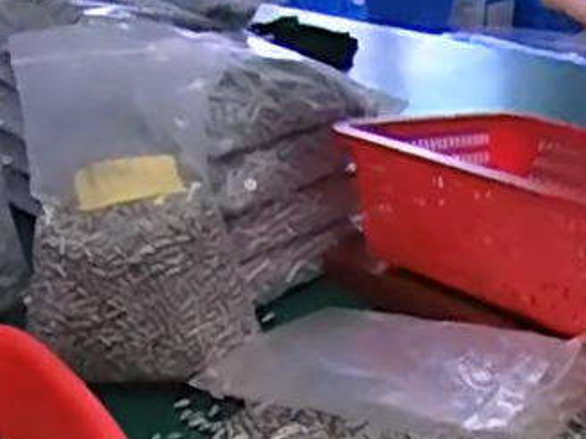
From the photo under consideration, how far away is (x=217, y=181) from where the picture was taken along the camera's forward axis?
2.369 ft

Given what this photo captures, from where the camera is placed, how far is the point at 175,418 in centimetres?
65.1

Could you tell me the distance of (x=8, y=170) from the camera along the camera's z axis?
905 mm

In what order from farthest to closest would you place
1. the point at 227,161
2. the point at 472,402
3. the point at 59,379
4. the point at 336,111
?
the point at 336,111 > the point at 227,161 > the point at 59,379 > the point at 472,402

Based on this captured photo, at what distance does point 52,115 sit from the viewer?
716 mm

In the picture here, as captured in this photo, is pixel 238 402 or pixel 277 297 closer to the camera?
pixel 238 402

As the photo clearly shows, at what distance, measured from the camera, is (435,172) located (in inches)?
32.31

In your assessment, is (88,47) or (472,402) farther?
(88,47)

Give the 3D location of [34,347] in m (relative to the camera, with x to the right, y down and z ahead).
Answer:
(-0.143, 0.071, 0.601)

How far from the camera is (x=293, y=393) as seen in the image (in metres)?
0.644

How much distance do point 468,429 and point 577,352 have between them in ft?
0.395

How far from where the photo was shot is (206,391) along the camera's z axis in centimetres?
64.9

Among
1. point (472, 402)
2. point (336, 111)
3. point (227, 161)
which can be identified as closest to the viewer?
point (472, 402)

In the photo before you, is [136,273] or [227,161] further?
[227,161]

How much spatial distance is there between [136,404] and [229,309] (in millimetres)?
81

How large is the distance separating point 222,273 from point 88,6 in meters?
0.249

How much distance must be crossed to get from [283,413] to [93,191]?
7.35 inches

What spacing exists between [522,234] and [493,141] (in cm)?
8.3

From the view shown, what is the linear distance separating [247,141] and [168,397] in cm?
18.1

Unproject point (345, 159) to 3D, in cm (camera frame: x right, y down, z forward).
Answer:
(3.8, -4.4, 79.7)

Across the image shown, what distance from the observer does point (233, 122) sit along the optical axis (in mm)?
712

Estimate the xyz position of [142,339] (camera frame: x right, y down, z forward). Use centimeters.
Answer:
(-8.9, 7.1, 64.3)

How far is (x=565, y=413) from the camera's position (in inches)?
23.13
